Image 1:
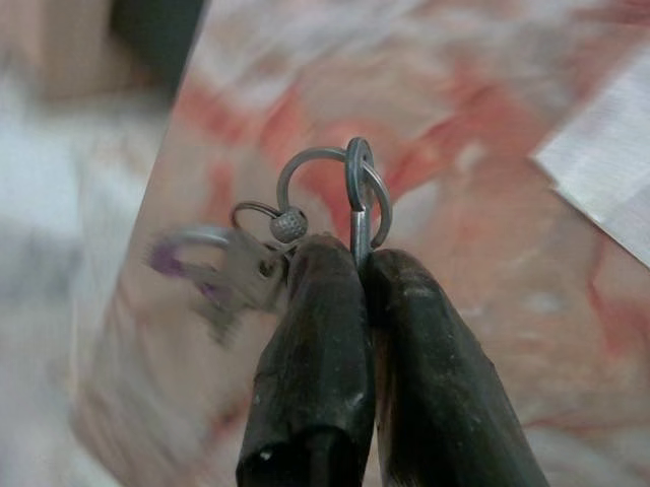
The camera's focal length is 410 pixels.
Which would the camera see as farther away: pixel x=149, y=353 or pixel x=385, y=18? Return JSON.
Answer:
{"estimate": "pixel x=149, y=353"}
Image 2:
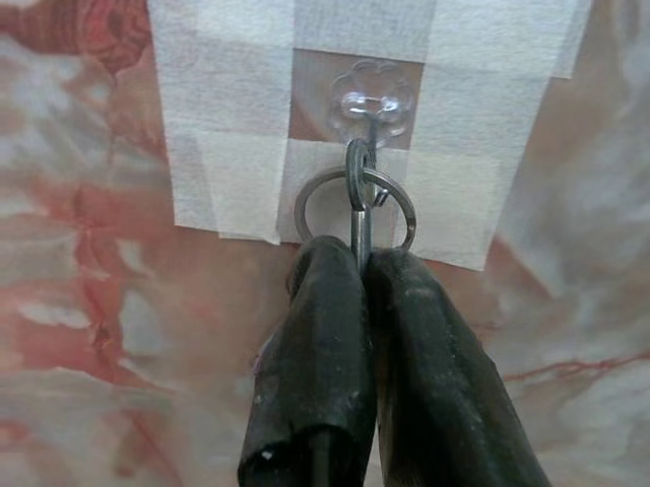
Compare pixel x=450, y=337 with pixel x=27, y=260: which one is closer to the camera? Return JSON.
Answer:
{"estimate": "pixel x=450, y=337"}
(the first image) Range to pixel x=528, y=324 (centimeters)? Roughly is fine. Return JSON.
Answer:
{"estimate_cm": 17}
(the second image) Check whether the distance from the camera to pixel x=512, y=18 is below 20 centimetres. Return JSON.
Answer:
{"estimate": true}
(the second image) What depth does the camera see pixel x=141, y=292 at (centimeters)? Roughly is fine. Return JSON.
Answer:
{"estimate_cm": 15}
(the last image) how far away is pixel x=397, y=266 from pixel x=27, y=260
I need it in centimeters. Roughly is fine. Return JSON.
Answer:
{"estimate_cm": 13}
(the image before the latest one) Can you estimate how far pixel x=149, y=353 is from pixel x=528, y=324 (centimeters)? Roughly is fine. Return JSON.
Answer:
{"estimate_cm": 29}
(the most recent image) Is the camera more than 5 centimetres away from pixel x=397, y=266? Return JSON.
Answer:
{"estimate": true}
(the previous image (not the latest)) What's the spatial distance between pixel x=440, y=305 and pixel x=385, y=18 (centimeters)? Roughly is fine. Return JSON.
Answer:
{"estimate_cm": 12}
